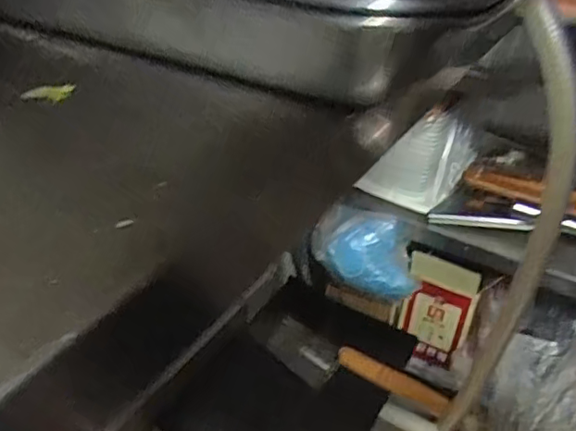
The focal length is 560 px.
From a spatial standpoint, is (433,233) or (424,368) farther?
(424,368)

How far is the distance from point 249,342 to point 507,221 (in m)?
0.521

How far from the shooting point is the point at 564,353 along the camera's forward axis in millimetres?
1111

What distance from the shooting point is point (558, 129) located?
124.0 centimetres

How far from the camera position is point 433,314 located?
1.202 meters

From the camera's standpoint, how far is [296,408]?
2.695ft

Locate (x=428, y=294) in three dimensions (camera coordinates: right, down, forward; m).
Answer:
(0.292, 0.165, 1.170)

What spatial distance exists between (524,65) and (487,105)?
0.295m

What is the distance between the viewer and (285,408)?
0.822 metres

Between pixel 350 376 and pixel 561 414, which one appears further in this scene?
pixel 561 414

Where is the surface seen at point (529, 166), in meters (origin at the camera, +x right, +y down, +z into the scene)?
(0.515, -0.106, 1.199)

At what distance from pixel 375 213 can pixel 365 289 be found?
147mm

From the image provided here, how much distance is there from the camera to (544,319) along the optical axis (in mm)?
1125

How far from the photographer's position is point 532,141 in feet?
4.194

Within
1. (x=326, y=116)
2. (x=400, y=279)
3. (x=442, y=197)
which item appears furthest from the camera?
(x=442, y=197)

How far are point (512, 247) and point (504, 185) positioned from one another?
122 mm

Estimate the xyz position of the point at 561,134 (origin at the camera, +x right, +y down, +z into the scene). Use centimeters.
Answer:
(61.5, -18.2, 126.3)

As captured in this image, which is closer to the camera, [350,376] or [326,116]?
[326,116]

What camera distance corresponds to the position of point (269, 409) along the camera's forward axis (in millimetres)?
823

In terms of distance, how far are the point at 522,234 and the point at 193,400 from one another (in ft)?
2.154

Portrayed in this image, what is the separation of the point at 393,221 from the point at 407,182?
17.5 cm

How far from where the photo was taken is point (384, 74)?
194mm

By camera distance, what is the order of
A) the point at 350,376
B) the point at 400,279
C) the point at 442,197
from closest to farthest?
the point at 350,376 < the point at 400,279 < the point at 442,197
